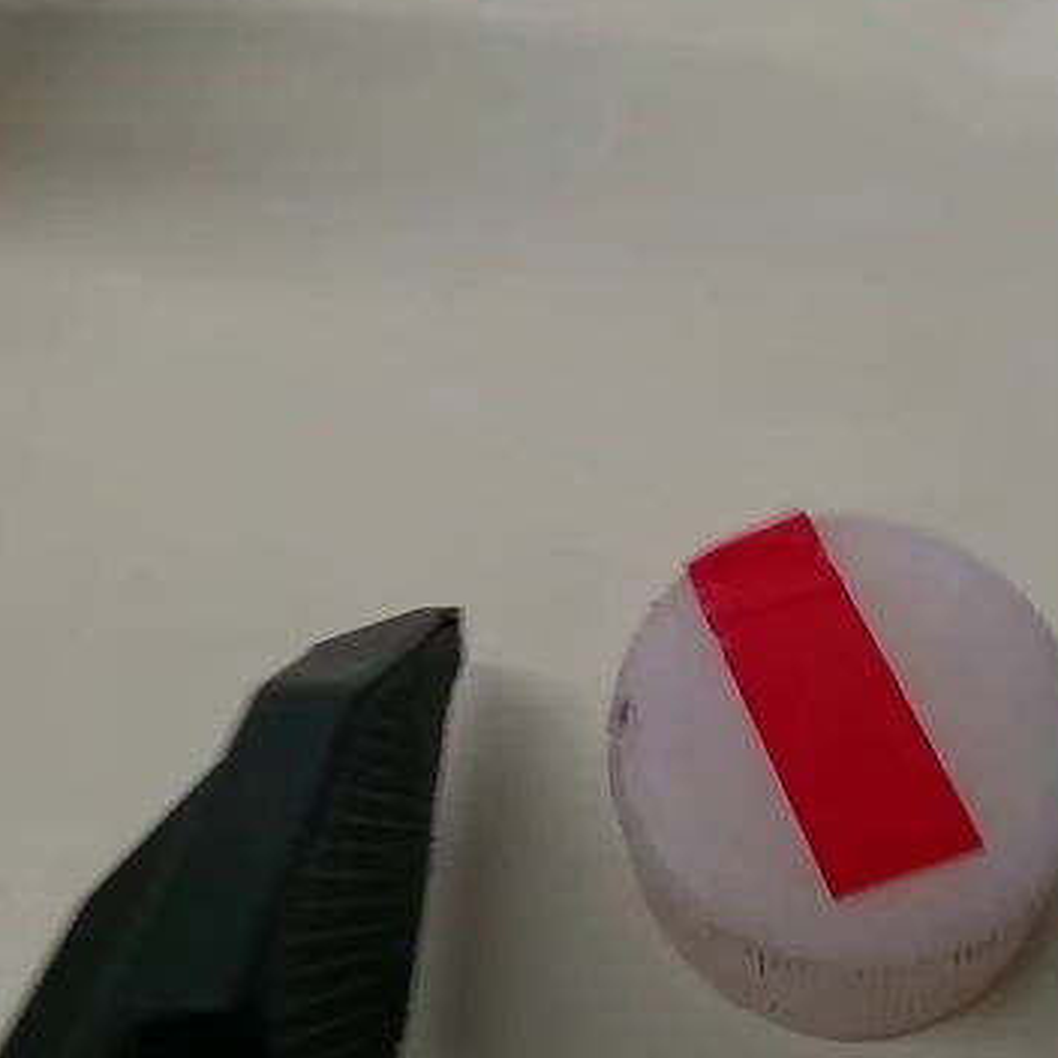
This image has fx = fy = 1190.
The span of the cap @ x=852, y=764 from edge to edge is 3.5 cm.
